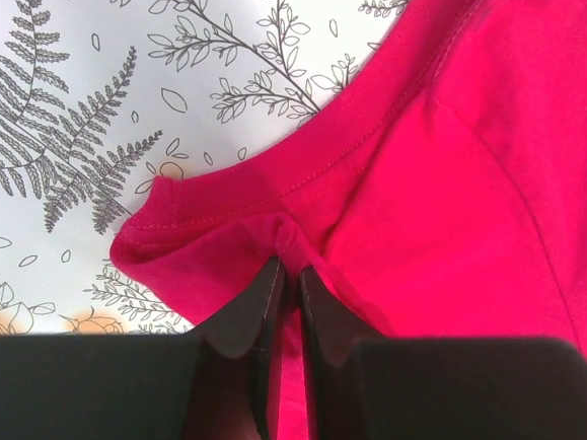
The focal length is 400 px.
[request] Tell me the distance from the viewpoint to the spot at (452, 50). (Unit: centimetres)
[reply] 13.6 centimetres
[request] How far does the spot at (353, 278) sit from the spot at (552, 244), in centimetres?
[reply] 8.9 centimetres
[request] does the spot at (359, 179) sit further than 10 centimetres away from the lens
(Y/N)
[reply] Y
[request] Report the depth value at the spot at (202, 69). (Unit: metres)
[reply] 0.135 metres
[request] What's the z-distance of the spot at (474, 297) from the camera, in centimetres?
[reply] 18.5 centimetres
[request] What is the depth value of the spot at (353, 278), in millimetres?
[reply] 172 millimetres
